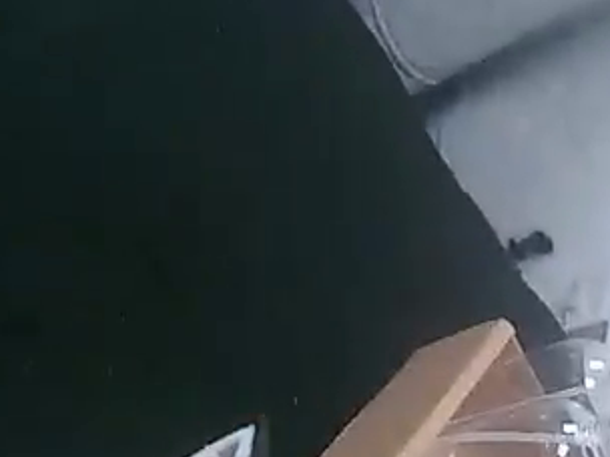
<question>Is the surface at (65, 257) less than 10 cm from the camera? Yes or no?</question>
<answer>no</answer>
